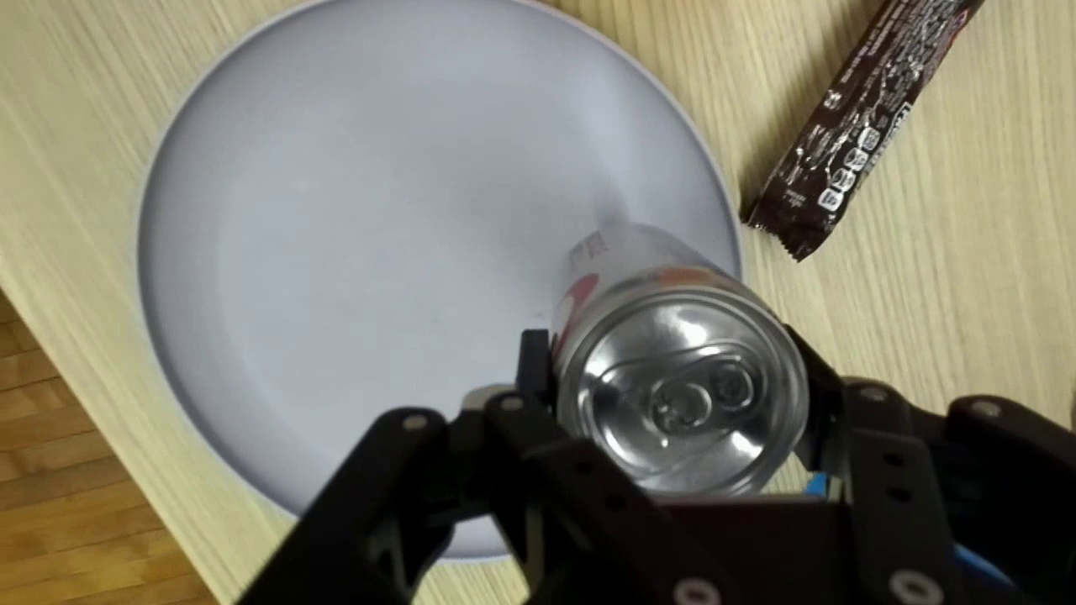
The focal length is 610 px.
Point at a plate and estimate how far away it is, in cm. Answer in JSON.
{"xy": [413, 137], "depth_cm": 25.7}
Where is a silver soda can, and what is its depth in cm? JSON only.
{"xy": [677, 364], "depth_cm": 14.1}
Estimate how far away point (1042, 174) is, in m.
0.259
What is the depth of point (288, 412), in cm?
29.9
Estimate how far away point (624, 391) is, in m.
0.142
